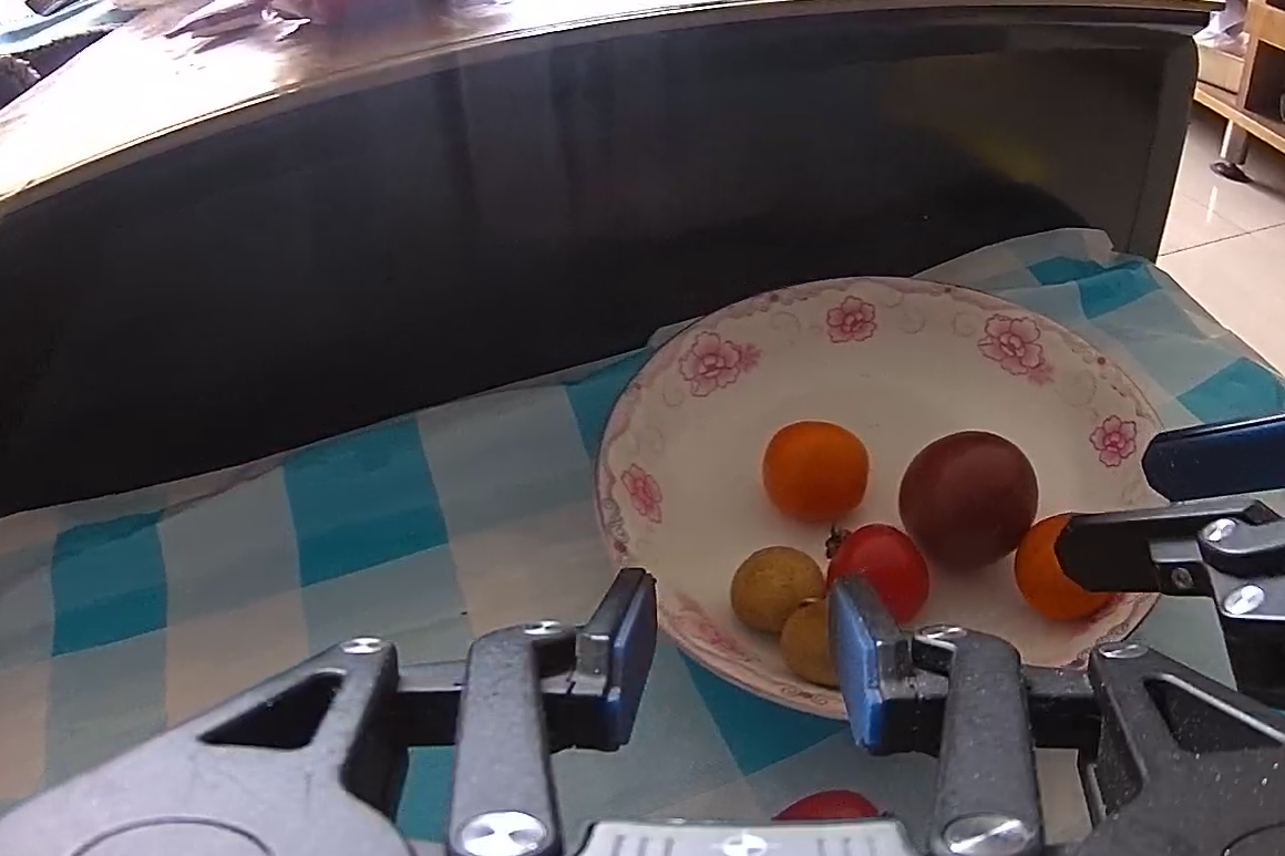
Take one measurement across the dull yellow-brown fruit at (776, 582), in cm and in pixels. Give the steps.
Physical size ~ 2.5 cm
Endpoints: (738, 616), (808, 555)
Size in pixels = sqrt((808 - 738)**2 + (616 - 555)**2) = 93 px
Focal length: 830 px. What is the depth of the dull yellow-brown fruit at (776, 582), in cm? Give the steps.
Depth = focal length * physical size / size in pixels = 830 * 2.5 / 93 = 22.3 cm
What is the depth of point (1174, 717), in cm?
8.1
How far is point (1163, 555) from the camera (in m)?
0.153
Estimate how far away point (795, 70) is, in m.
0.271
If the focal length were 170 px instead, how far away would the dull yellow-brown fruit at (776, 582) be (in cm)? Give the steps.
Depth = focal length * physical size / size in pixels = 170 * 2.5 / 93 = 4.6 cm
